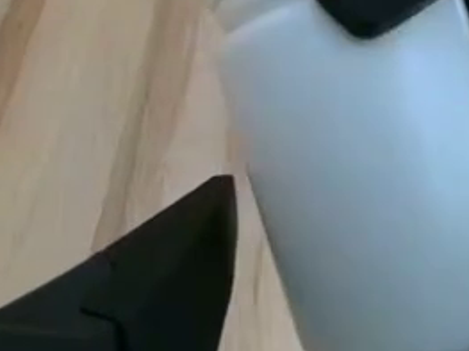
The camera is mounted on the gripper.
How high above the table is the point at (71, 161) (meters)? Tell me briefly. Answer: Its height is 0.000 m.
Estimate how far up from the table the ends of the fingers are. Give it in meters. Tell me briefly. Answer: The tips are 0.103 m up.
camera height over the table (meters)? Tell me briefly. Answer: It's 0.159 m up.
